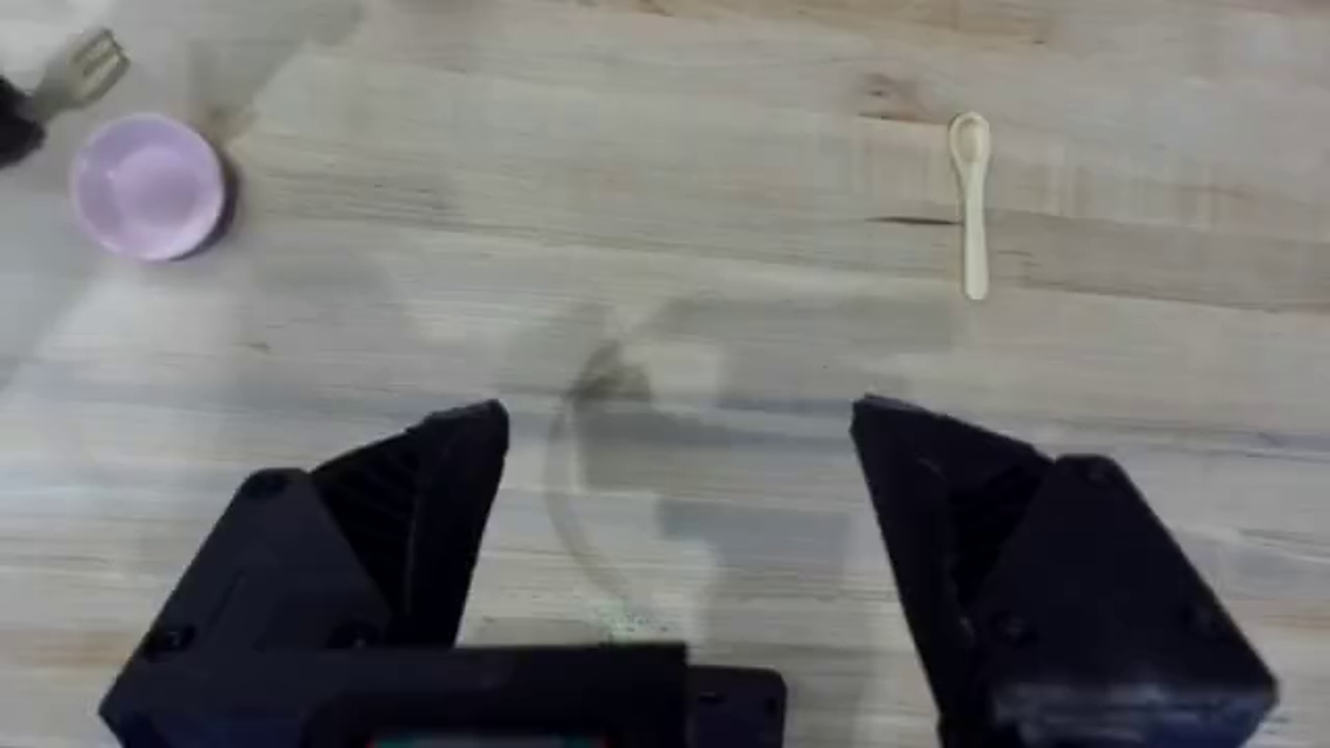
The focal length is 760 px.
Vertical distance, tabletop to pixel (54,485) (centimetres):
0.0
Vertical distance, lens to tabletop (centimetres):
44.5
